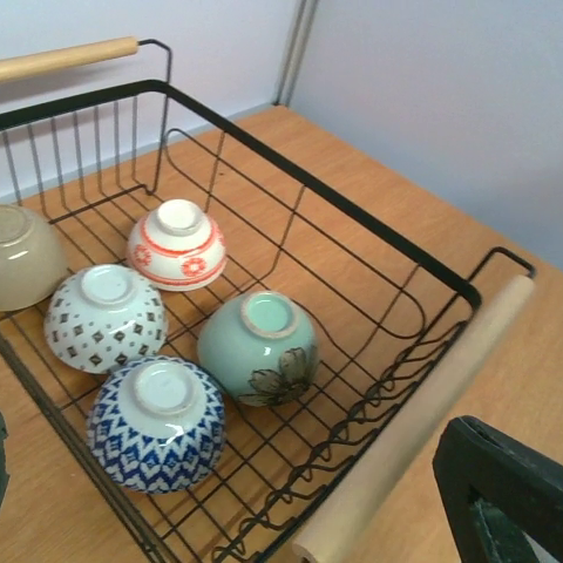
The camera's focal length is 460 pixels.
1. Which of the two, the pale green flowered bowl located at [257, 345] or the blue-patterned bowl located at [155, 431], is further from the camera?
pale green flowered bowl
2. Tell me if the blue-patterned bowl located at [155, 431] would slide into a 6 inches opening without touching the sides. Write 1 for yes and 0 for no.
1
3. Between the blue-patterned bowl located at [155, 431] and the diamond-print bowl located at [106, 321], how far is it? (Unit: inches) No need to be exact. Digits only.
4
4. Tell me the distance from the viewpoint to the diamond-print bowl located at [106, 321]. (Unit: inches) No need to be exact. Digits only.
16
